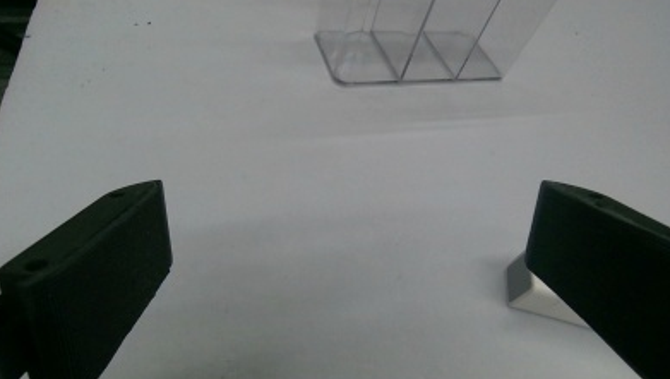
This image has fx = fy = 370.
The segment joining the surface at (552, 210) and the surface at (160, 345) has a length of 5.0 inches.
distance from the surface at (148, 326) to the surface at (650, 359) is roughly 5.4 inches
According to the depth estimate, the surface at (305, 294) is 5.8 inches from the camera.
